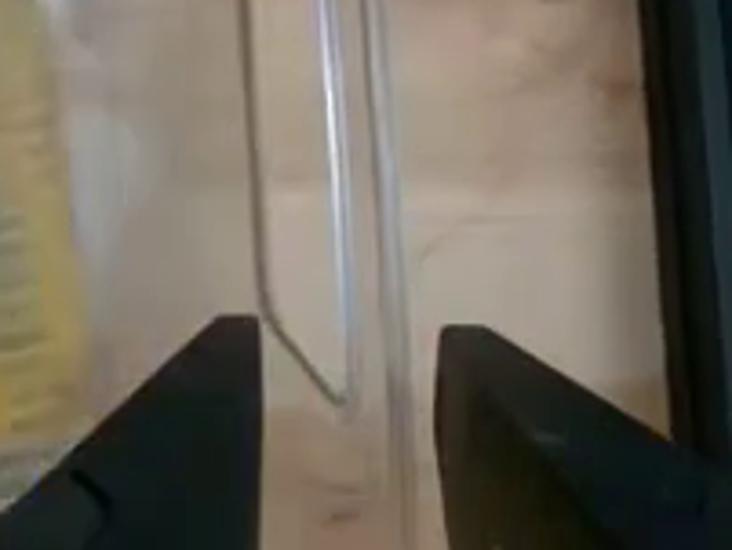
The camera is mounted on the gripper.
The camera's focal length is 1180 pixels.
Q1. What distance separates the point at (526,264) from the camera?
A1. around 27.0 cm

Q2. Camera-to-point at (333,16) range?
A2. around 25.4 cm

Q3. Is it more than 5 cm from the camera to the point at (223,336)?
A3. yes

Q4. Tell me whether the point at (475,533) is closer to the camera than the point at (1,122).
A4. yes

Q5. the point at (449,60) or the point at (631,511) nearer to camera
A5. the point at (631,511)

